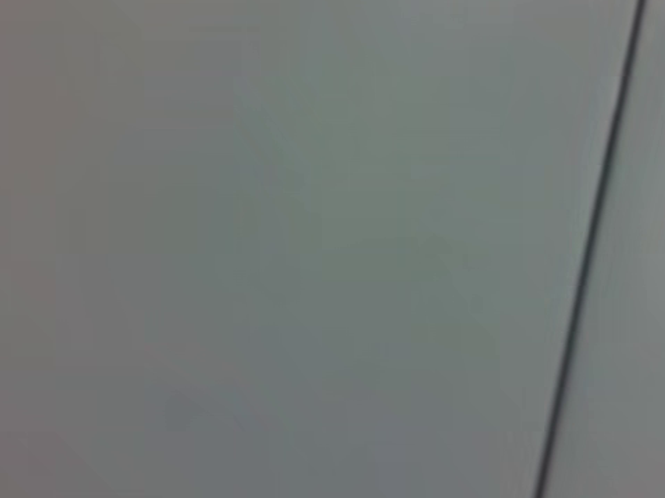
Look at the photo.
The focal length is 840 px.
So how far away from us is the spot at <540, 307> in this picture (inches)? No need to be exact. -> 12 in.
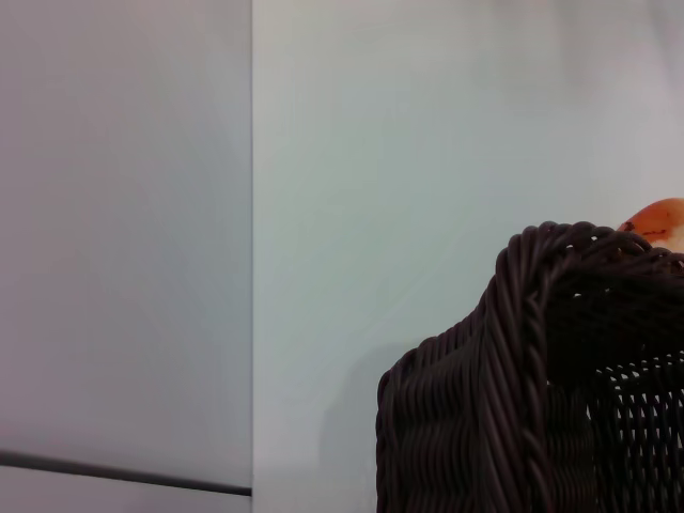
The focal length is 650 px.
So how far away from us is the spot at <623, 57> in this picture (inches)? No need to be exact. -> 18 in.
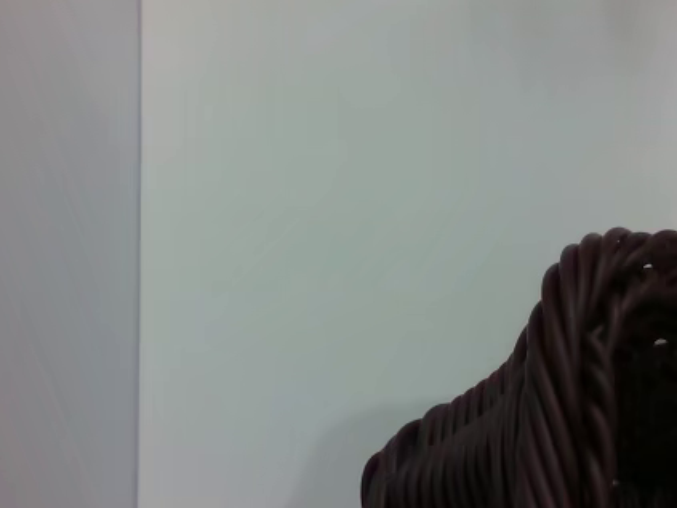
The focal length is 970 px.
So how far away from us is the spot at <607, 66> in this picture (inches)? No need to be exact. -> 18 in.
